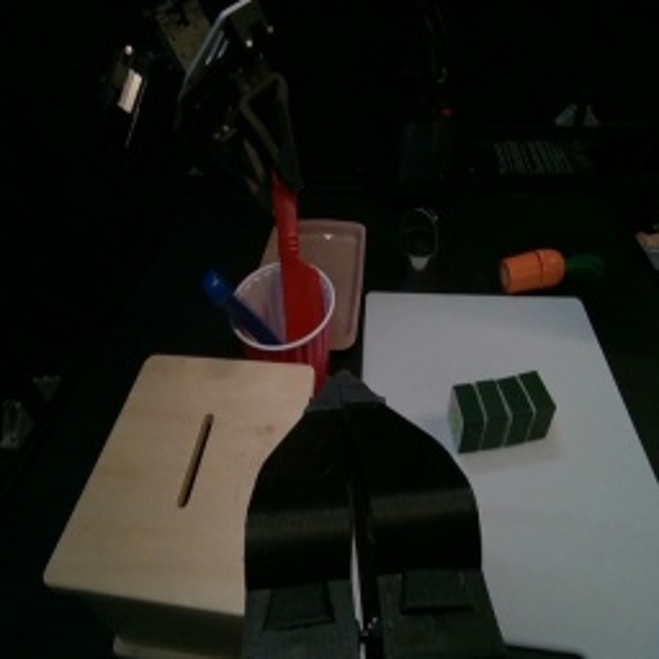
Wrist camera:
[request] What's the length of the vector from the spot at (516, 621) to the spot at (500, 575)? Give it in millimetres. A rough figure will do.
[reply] 30 millimetres.
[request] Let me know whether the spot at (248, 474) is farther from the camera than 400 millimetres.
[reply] No.
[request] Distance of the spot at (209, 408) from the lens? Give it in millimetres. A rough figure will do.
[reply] 332 millimetres.
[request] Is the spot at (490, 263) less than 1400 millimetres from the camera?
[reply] Yes.
